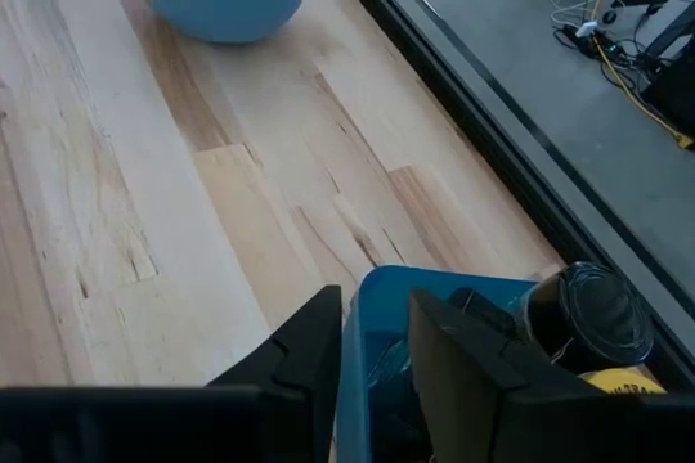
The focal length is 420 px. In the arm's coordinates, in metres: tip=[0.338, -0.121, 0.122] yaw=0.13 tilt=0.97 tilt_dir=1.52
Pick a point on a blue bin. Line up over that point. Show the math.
Blue bin: pixel (379, 317)
Spot straight below the gripper: (293, 409)
Error right in the picture ≈ 0.032 m
Error up in the picture ≈ 0.035 m
Picture right, in the arm's axes = (cos(yaw), sin(yaw)) = (cos(0.13), sin(0.13)) = (0.992, 0.130)
Picture up, in the arm's axes = (-sin(yaw), cos(yaw)) = (-0.130, 0.992)
Move = error right · picture right + error up · picture up = 0.032 · (0.992, 0.130) + 0.035 · (-0.130, 0.992) = (0.027, 0.039) m
Goal = tip + move = (0.338, -0.121) + (0.027, 0.039) = (0.365, -0.082) m
Distance to move = √(0.027² + 0.039²) = 0.047 m
Lined up to begin with (within 0.02 m)? 0.047 ≥ 0.02, so no
